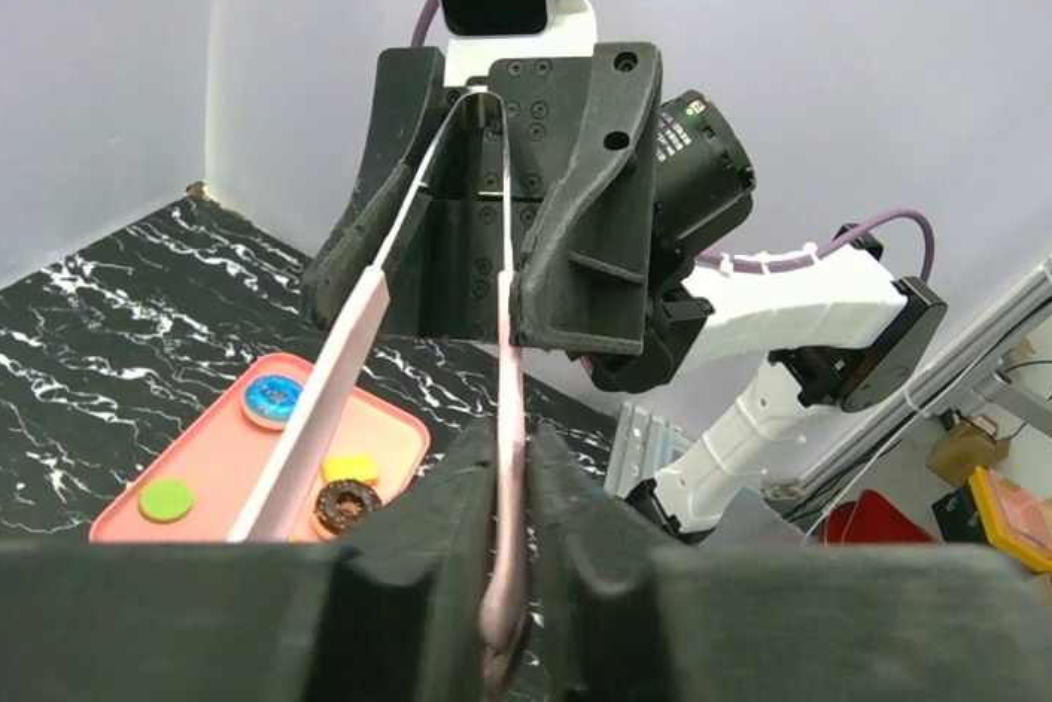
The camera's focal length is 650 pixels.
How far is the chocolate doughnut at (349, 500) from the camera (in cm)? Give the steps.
Actual size ≈ 6.2 cm
Opposite edges: (315, 521), (368, 486)
Size in the image = √((368 - 315)² + (521 - 486)²) = 64 px
Depth = focal length · actual size / size in the image = 650 · 6.2 / 64 = 63.0 cm
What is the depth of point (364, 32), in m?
0.774
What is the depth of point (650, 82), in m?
0.198
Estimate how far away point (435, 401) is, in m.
0.826
